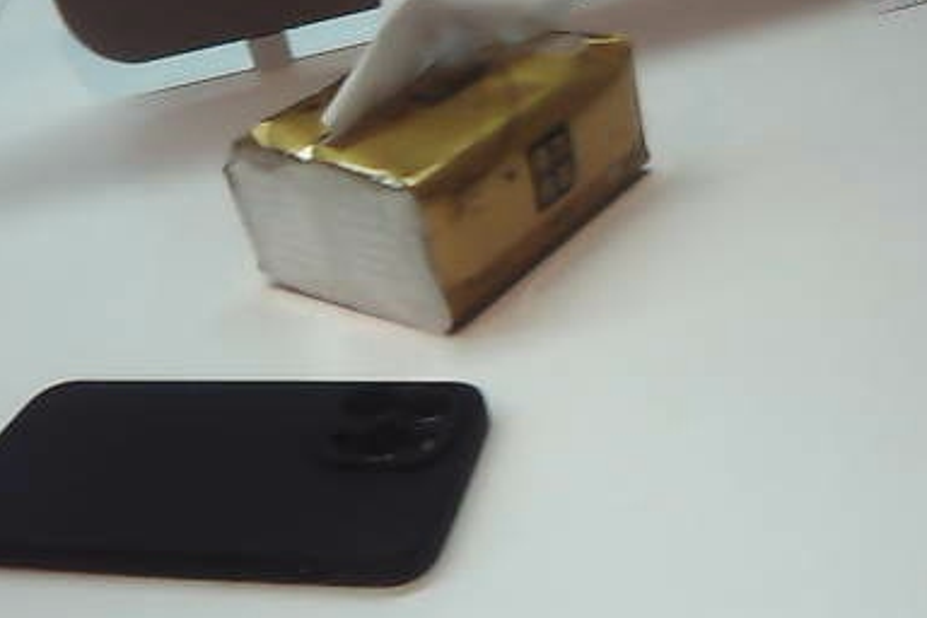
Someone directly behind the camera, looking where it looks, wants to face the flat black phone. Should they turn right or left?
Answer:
left
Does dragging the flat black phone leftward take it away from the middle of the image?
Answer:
yes
